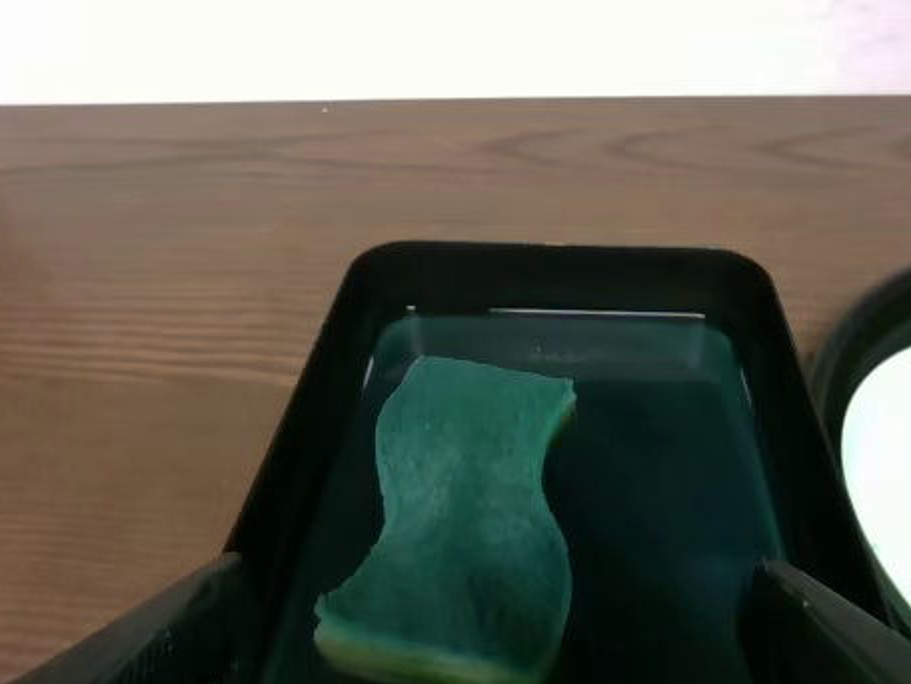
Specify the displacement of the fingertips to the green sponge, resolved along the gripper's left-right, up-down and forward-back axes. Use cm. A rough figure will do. 2 cm to the left, then 7 cm down, then 6 cm forward
